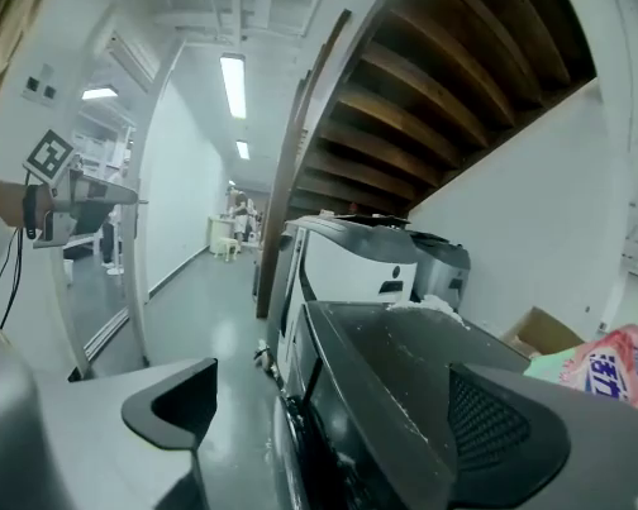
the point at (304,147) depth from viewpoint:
131 cm.
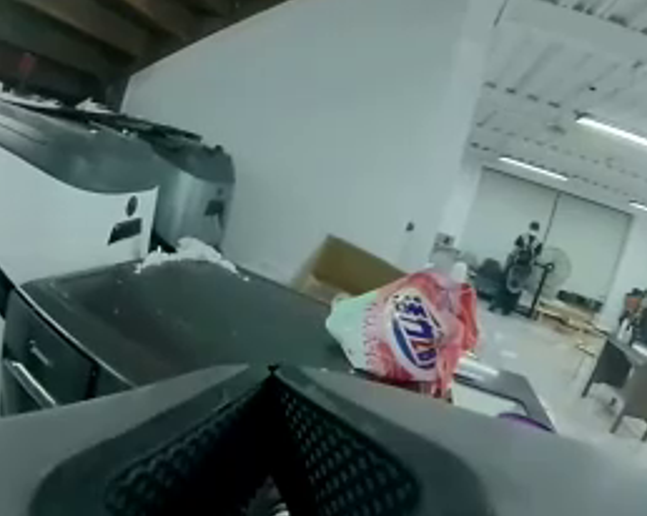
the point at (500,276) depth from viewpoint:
587 cm.
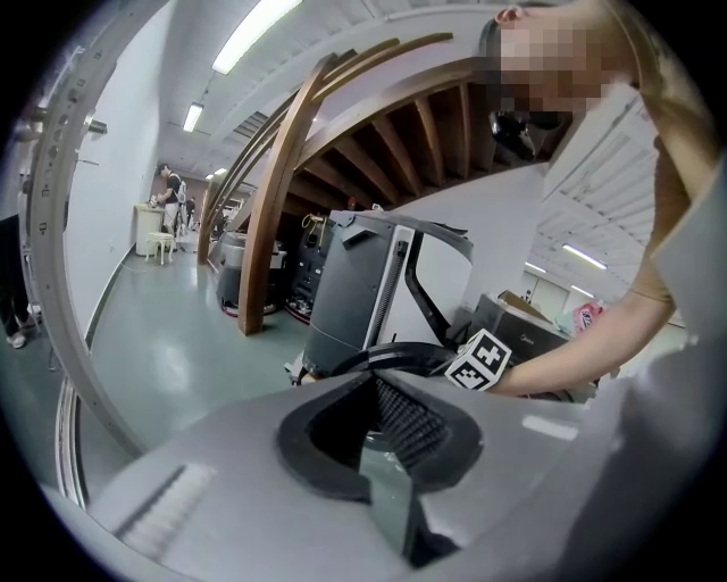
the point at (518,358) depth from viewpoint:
41 cm.
